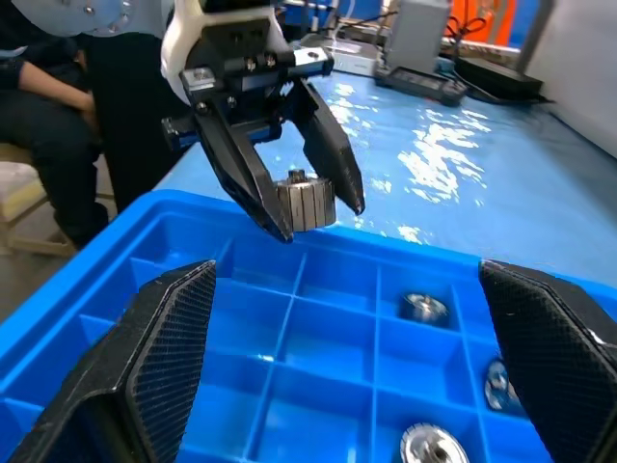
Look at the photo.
**distance from the surface at (177, 133) to the surface at (317, 253)?
A: 26 cm
B: 56 cm
C: 12 cm**
C

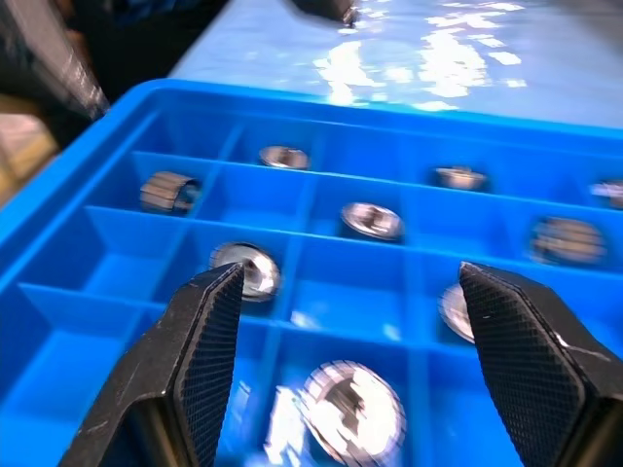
**distance from the surface at (57, 363) to the surface at (269, 175)?
A: 32 cm
B: 13 cm
C: 21 cm**
B

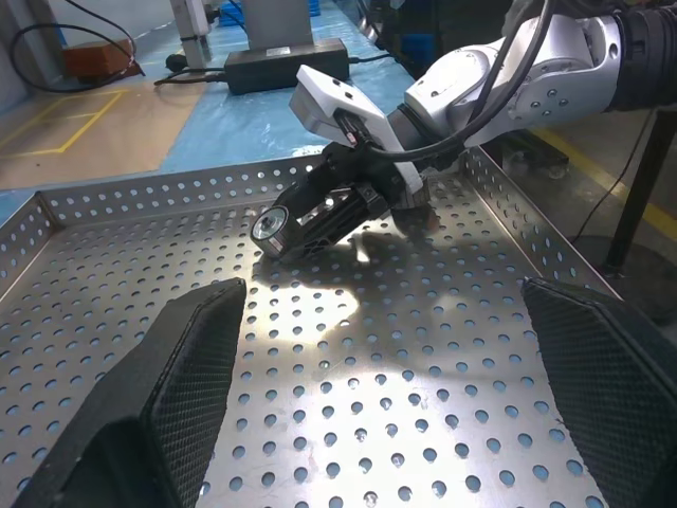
**distance from the surface at (295, 417) to the surface at (464, 124)?
A: 32 cm
B: 10 cm
C: 22 cm
D: 15 cm**
C

